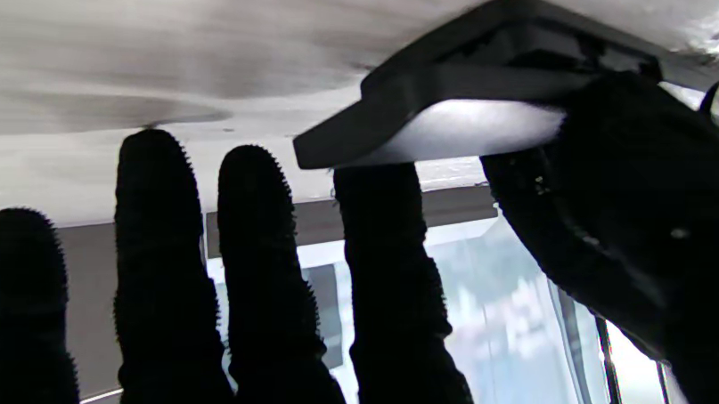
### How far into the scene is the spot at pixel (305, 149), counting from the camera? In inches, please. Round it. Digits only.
4

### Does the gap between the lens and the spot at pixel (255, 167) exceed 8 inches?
No

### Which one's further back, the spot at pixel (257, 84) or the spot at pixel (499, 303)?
spot at pixel (499, 303)

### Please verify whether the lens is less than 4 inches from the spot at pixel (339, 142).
Yes

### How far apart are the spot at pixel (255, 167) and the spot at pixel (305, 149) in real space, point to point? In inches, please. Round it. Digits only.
1

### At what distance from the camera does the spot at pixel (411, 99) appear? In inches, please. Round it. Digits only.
3

